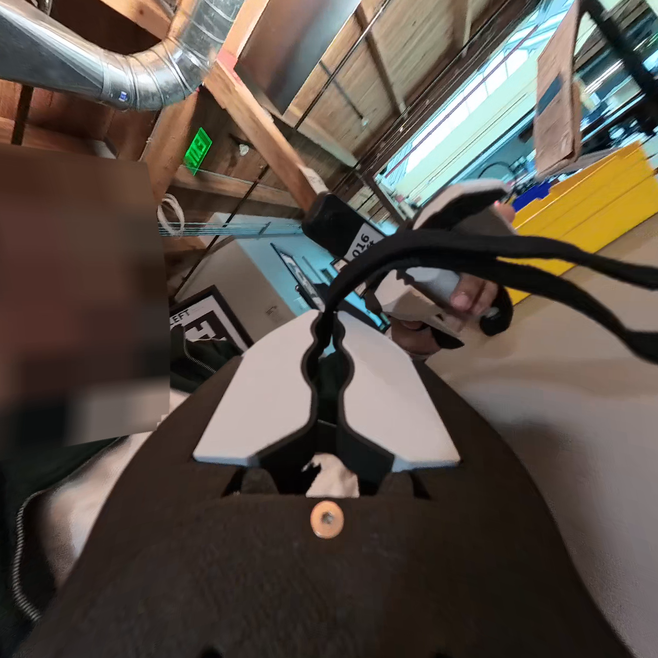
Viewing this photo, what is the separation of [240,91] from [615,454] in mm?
2653

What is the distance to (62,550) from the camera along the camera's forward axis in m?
0.223

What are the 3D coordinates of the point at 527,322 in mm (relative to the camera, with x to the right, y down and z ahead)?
(269, -9, 374)

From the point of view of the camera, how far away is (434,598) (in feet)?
0.137

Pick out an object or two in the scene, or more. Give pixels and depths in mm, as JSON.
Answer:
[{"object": "strap", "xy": [463, 249], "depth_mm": 100}]

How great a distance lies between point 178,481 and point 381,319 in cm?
179.8

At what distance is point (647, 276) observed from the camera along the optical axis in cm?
9.3

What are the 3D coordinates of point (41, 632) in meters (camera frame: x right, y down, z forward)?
(-0.042, 0.045, 0.041)

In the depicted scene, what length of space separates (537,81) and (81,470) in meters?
1.747

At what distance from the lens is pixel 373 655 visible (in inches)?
1.46

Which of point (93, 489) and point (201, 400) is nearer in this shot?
point (201, 400)

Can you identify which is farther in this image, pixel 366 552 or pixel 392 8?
pixel 392 8

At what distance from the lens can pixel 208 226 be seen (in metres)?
3.782

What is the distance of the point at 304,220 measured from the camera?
0.838 feet

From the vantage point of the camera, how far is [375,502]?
53 millimetres

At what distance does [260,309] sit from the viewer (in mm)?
4474

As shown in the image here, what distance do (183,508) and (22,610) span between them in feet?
0.924

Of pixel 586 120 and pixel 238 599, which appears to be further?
pixel 586 120
